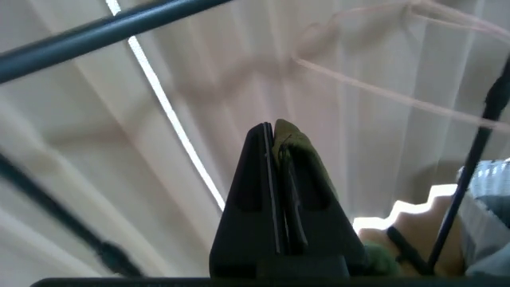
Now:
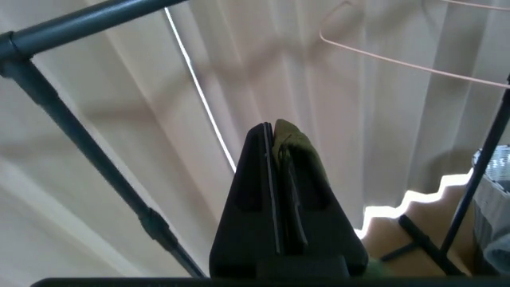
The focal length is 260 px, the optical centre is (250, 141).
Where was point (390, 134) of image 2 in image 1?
[374, 147]
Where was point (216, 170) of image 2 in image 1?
[193, 188]
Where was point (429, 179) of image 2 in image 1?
[417, 190]
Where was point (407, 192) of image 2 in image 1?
[396, 202]
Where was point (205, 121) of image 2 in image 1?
[177, 142]
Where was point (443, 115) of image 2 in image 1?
[429, 128]
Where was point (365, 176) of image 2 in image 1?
[350, 189]
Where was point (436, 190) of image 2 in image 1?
[425, 201]
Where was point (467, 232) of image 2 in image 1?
[455, 245]
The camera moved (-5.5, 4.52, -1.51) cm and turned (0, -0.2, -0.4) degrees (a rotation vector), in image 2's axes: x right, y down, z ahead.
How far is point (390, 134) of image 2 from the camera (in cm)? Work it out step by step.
Same point in image 1: (374, 147)
Lens distortion: small
Corrected for the turn = (374, 147) rotated by (0, 0.2, 0.4) degrees = (375, 148)
Parallax in x = 375 - 390 = -15 px
Pixels from centre = 375 - 250 = 125 px
Depth = (focal length * move right - pixels from centre * move ahead) / parallax = (260 * (-5.5) - 125 * (-1.51)) / (-15) = (-1430 - (-188.75)) / (-15) = -1241.25 / (-15) = 82.8 cm
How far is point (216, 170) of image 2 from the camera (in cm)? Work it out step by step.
Same point in image 1: (193, 188)
Lens distortion: small
Corrected for the turn = (193, 188) rotated by (0, 0.2, 0.4) degrees = (194, 188)
Parallax in x = 194 - 216 = -22 px
Pixels from centre = 194 - 250 = -56 px
Depth = (focal length * move right - pixels from centre * move ahead) / parallax = (260 * (-5.5) - (-56) * (-1.51)) / (-22) = (-1430 - 84.56) / (-22) = -1514.56 / (-22) = 68.8 cm
